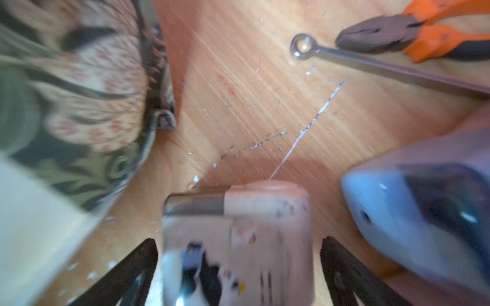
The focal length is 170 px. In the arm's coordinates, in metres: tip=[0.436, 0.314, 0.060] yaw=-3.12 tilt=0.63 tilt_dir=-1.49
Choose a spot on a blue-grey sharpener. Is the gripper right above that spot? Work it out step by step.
Blue-grey sharpener: pixel (411, 225)
Spot straight below the gripper: (241, 247)
Offset right in the picture: about 0.086 m
Offset up in the picture: about 0.014 m
Picture right, in the arm's axes = (cos(yaw), sin(yaw)) = (cos(-3.12), sin(-3.12)) = (-1.000, -0.022)
Picture up, in the arm's axes = (-sin(yaw), cos(yaw)) = (0.022, -1.000)
Move = offset right * picture right + offset up * picture up = 0.086 * (-1.000, -0.022) + 0.014 * (0.022, -1.000) = (-0.086, -0.016) m
New position = tip + move = (0.436, 0.314) + (-0.086, -0.016) = (0.350, 0.298) m
Length of the move = sqrt((-0.086)^2 + (-0.016)^2) = 0.087 m
Lined up (within 0.02 m)? 0.087 >= 0.02, so no
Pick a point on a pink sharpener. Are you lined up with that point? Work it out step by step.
Pink sharpener: pixel (265, 212)
Spot straight below the gripper: (241, 247)
Offset right in the picture: about 0.013 m
Offset up in the picture: about 0.019 m
Picture right, in the arm's axes = (cos(yaw), sin(yaw)) = (cos(-3.12), sin(-3.12)) = (-1.000, -0.022)
Picture up, in the arm's axes = (-sin(yaw), cos(yaw)) = (0.022, -1.000)
Move = offset right * picture right + offset up * picture up = 0.013 * (-1.000, -0.022) + 0.019 * (0.022, -1.000) = (-0.013, -0.019) m
New position = tip + move = (0.436, 0.314) + (-0.013, -0.019) = (0.423, 0.295) m
Length of the move = sqrt((-0.013)^2 + (-0.019)^2) = 0.023 m
Lined up (within 0.02 m)? 0.023 >= 0.02, so no
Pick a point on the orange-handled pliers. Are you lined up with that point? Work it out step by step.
Orange-handled pliers: pixel (438, 40)
Spot straight below the gripper: (241, 247)
Offset right in the picture: about 0.146 m
Offset up in the picture: about 0.132 m
Picture right, in the arm's axes = (cos(yaw), sin(yaw)) = (cos(-3.12), sin(-3.12)) = (-1.000, -0.022)
Picture up, in the arm's axes = (-sin(yaw), cos(yaw)) = (0.022, -1.000)
Move = offset right * picture right + offset up * picture up = 0.146 * (-1.000, -0.022) + 0.132 * (0.022, -1.000) = (-0.143, -0.135) m
New position = tip + move = (0.436, 0.314) + (-0.143, -0.135) = (0.293, 0.179) m
Length of the move = sqrt((-0.143)^2 + (-0.135)^2) = 0.197 m
Lined up (within 0.02 m)? 0.197 >= 0.02, so no
